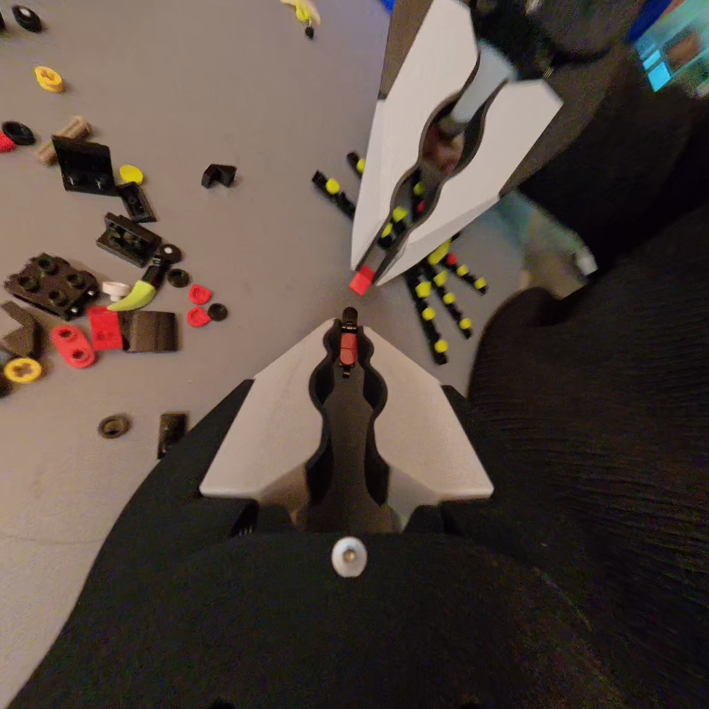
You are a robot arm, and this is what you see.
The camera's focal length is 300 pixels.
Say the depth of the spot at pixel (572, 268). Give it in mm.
I'd estimate 420 millimeters.
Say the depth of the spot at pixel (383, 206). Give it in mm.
I'd estimate 125 millimeters.
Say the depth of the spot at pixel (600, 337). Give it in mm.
I'd estimate 193 millimeters.
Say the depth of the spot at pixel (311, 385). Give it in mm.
I'd estimate 94 millimeters.
